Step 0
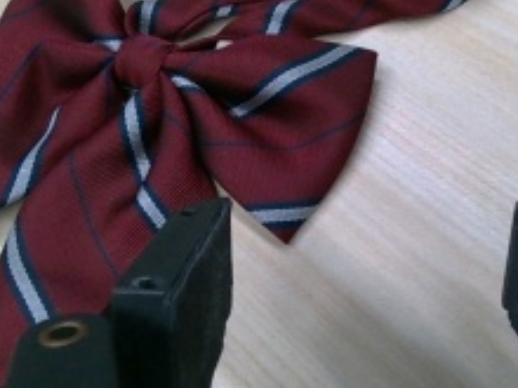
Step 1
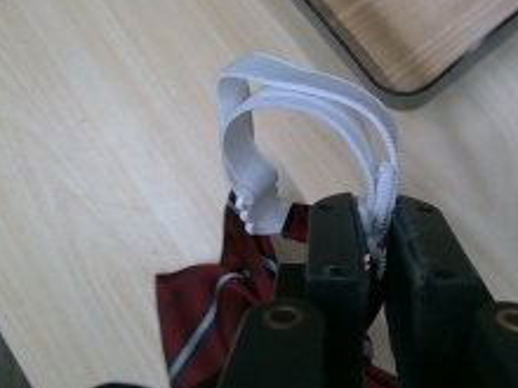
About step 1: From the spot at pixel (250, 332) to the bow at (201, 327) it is 187 millimeters.
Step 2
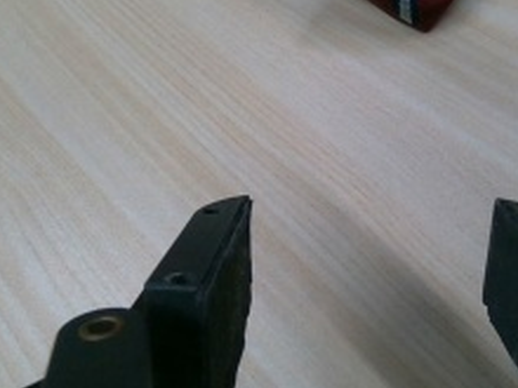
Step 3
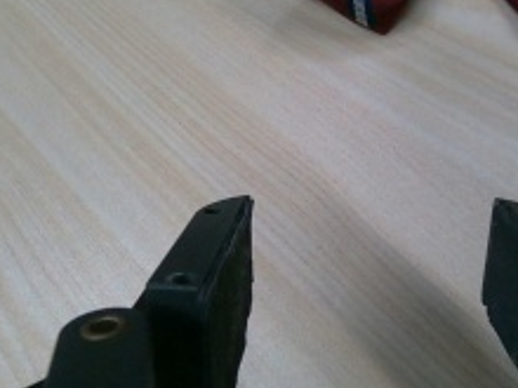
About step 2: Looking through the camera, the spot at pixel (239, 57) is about 169 millimeters away.
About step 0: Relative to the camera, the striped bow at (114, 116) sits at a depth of 153 millimeters.
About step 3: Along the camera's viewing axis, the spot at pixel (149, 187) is 168 millimeters out.
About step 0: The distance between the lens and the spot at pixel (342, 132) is 135 millimeters.
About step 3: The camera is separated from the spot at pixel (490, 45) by 148 millimeters.
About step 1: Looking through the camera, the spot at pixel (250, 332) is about 69 millimeters away.
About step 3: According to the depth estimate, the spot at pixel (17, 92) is 199 millimeters from the camera.
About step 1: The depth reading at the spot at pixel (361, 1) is 244 millimeters.
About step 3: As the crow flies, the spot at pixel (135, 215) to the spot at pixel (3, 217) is 49 millimeters.
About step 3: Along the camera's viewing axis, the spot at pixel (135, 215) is 166 millimeters out.
